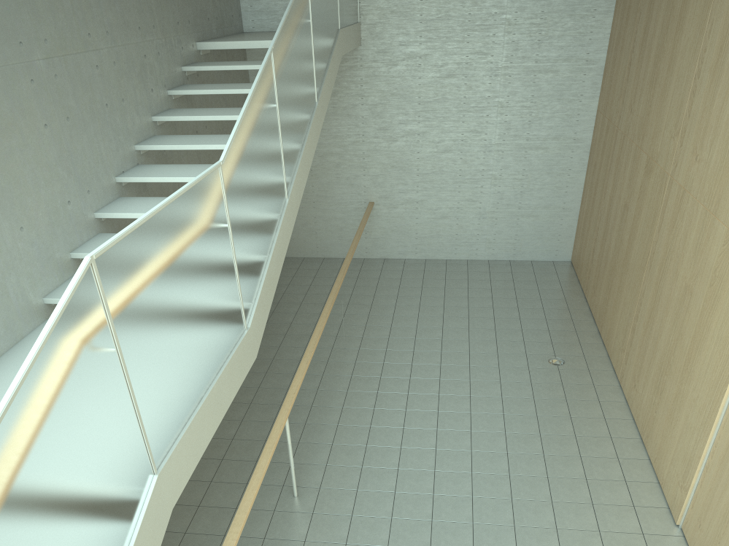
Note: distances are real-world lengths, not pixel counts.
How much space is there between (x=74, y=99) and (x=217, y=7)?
374 cm

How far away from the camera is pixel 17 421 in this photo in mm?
1859

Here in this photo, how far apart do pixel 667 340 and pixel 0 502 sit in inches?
200

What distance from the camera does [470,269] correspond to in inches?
384

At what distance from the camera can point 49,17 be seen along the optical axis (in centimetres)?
501

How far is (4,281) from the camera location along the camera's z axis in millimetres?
4168

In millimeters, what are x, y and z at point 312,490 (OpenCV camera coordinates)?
(-443, 1789, 4995)

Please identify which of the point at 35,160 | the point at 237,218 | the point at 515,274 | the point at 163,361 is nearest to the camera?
the point at 163,361

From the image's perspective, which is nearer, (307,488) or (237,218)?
(237,218)

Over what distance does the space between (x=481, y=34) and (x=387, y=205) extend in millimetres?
2427

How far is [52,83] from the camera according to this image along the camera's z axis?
496cm

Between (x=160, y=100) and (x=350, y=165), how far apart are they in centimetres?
362

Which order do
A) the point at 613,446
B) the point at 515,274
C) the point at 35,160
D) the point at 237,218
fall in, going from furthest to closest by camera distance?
the point at 515,274, the point at 613,446, the point at 35,160, the point at 237,218

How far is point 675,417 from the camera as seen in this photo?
190 inches

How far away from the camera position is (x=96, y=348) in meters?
2.35

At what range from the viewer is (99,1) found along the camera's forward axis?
18.8 ft

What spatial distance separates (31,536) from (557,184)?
8.88m

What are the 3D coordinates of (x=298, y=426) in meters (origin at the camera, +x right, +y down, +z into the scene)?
(-0.65, 1.45, 5.92)

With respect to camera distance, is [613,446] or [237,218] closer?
[237,218]

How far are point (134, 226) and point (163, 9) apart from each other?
4885 mm

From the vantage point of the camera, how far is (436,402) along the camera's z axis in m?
6.26

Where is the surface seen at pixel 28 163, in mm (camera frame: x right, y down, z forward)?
(-2261, -697, 4577)

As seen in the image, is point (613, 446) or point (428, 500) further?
point (613, 446)
